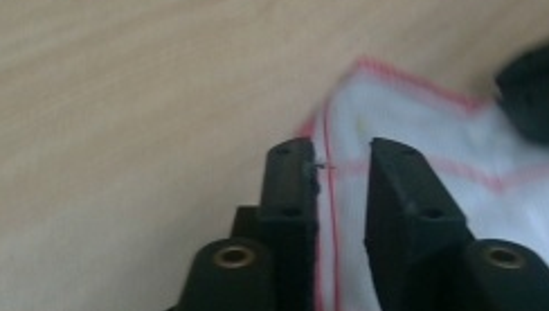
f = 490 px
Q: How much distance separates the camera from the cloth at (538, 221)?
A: Somewhere near 5.1 inches.
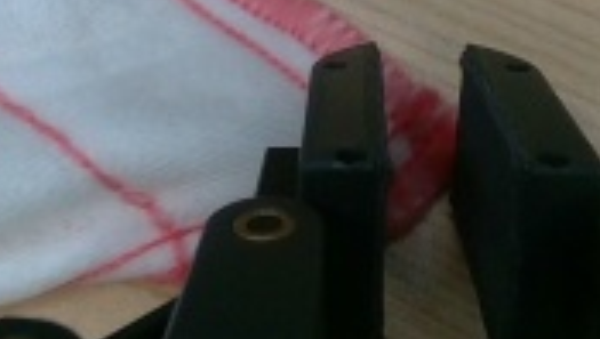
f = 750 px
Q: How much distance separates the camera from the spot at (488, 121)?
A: Somewhere near 3.3 inches.
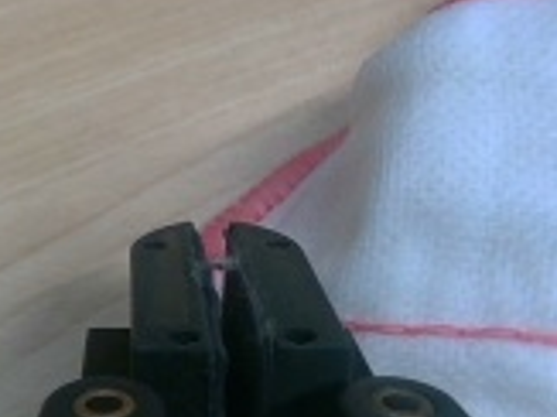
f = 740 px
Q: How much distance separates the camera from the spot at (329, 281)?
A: Somewhere near 4.5 inches.
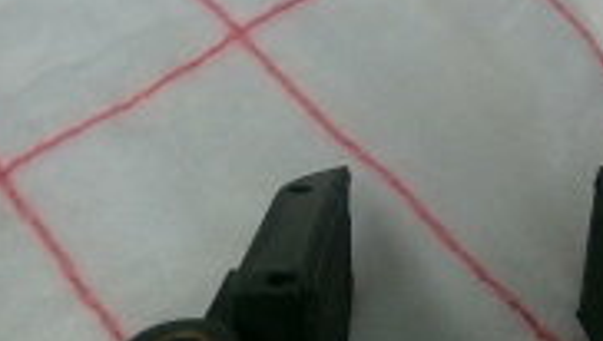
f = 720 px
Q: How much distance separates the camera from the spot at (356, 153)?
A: Somewhere near 5.6 inches.
